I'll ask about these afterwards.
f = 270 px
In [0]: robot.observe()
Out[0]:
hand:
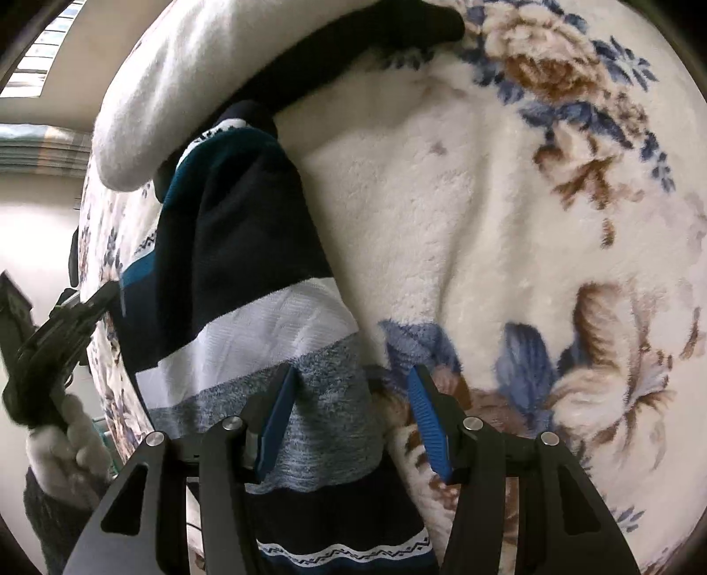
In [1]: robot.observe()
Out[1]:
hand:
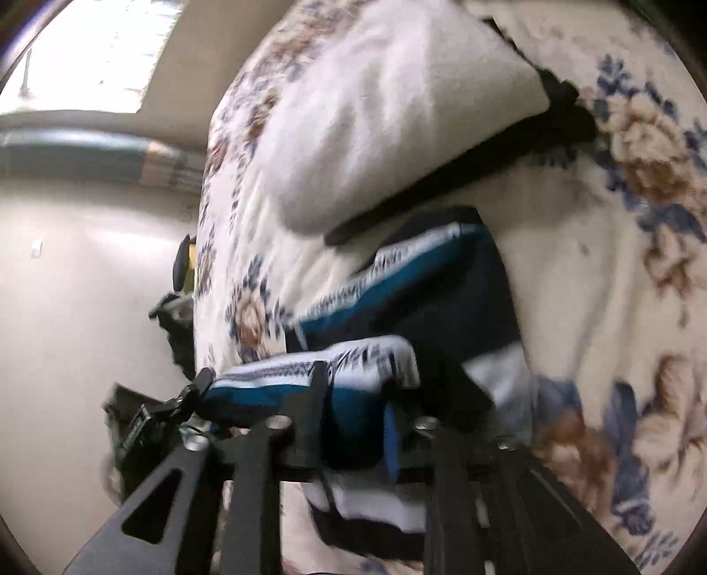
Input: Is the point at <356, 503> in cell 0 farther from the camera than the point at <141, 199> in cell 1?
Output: no
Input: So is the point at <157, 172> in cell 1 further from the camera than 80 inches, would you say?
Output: no
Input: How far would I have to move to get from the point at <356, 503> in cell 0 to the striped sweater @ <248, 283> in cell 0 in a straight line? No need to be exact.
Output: 5 inches
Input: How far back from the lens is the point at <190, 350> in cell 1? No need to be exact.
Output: 48 inches
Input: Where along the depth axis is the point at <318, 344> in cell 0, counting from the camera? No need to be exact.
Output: 4 inches
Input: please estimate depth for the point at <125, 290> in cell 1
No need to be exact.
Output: 48 inches
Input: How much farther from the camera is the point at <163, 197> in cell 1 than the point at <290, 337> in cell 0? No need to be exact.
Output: 45 inches
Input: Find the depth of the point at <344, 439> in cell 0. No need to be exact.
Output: 4 inches
